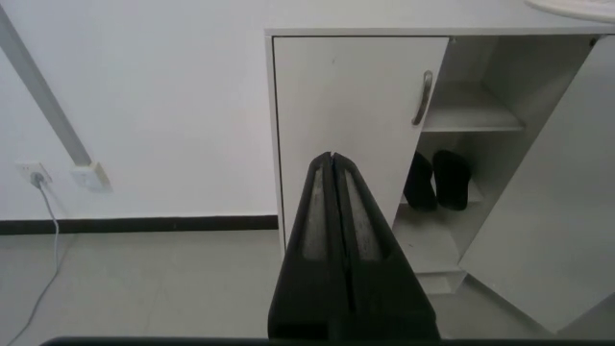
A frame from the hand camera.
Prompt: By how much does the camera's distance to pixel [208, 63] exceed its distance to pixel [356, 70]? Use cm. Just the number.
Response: 27.3

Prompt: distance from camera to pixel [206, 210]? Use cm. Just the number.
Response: 106.2

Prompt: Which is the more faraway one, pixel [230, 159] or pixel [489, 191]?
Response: pixel [230, 159]

